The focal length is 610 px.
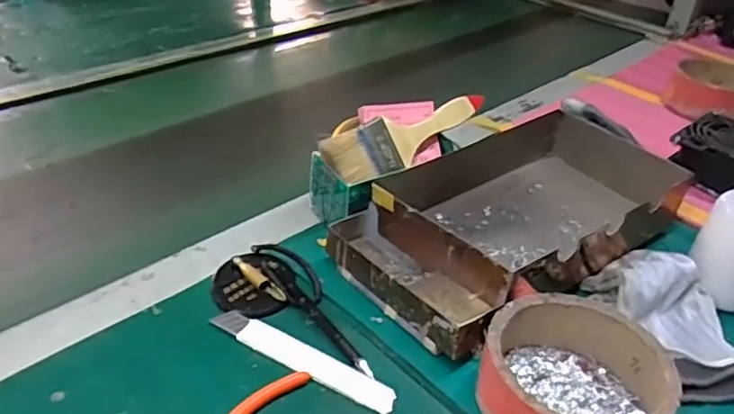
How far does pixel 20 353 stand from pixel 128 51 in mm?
652

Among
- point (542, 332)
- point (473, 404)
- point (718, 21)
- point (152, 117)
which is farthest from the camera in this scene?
point (718, 21)

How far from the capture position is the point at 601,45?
118.0 centimetres

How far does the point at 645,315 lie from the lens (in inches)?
19.49

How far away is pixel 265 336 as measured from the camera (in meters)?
0.47

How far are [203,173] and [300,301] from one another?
0.27 metres

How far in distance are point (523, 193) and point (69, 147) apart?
524 millimetres

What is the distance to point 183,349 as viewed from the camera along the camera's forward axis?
46.2 cm

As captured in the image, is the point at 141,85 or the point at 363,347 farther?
the point at 141,85

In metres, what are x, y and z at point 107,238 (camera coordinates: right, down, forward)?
(-0.254, 0.030, 0.596)

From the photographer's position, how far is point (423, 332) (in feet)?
1.53

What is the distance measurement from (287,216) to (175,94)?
14.81 inches

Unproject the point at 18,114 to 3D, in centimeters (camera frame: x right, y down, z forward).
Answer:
(-43.6, -11.5, 76.3)

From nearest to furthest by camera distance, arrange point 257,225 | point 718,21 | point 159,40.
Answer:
point 257,225
point 159,40
point 718,21

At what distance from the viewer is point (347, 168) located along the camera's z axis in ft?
1.85

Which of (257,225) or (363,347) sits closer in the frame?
(363,347)

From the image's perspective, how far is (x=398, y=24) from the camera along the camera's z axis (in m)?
1.35

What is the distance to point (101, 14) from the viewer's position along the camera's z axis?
1.09 metres

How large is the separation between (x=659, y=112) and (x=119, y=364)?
755 millimetres

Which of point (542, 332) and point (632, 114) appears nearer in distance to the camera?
point (542, 332)

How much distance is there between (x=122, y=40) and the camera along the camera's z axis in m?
1.01

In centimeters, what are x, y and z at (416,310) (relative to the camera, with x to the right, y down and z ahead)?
(3.8, 7.9, 46.5)

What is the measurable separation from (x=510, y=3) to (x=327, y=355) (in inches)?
41.59
